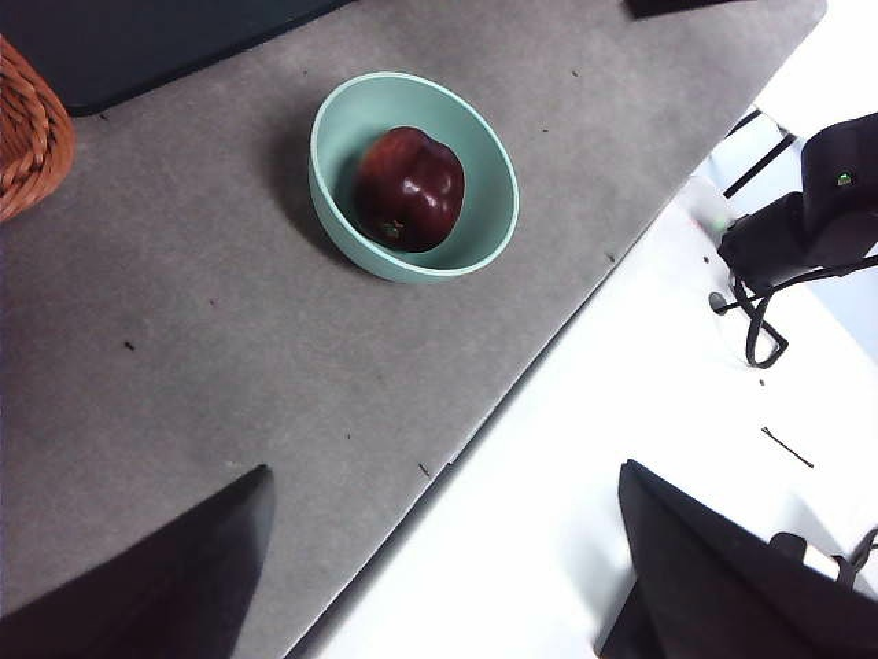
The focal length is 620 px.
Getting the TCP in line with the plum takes 23 mm to the left and 25 mm up.
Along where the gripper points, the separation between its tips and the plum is 234 mm.
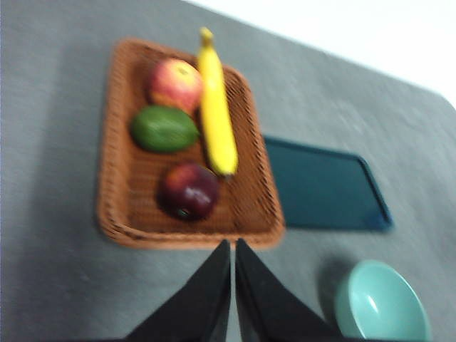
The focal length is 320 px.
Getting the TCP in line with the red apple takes 73 mm to the left and 33 mm up.
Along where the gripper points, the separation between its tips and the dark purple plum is 204 mm.
